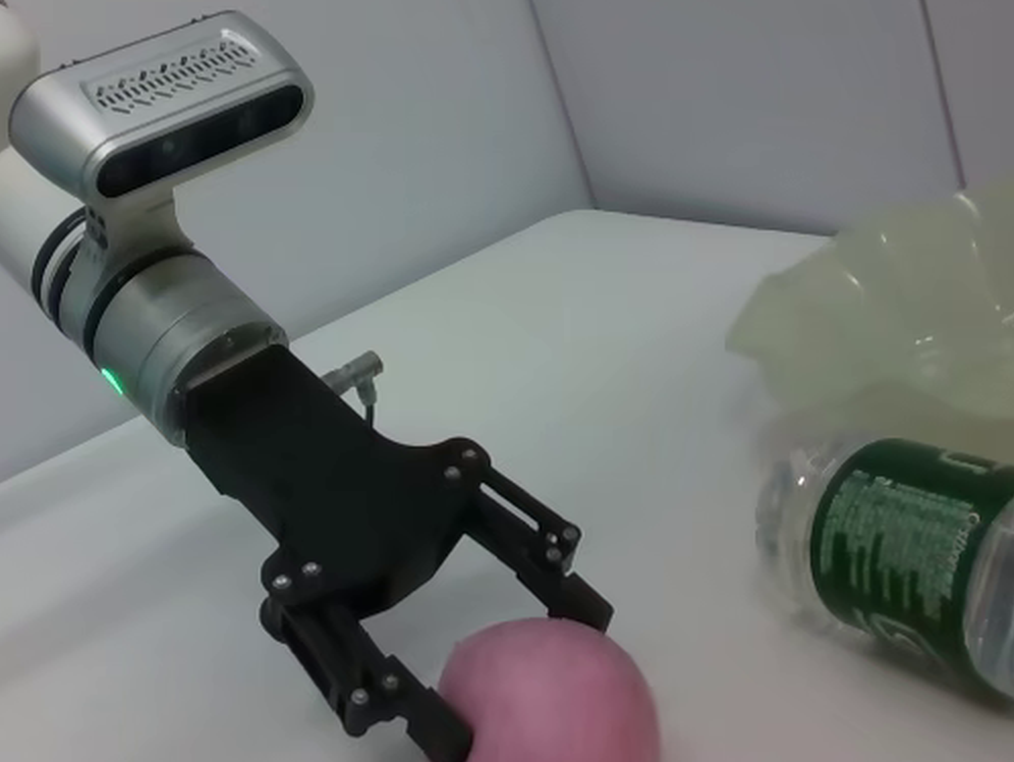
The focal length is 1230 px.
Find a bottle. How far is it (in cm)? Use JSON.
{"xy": [884, 536], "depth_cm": 34.2}
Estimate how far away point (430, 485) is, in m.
0.39
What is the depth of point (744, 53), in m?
0.73
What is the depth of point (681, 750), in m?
0.37
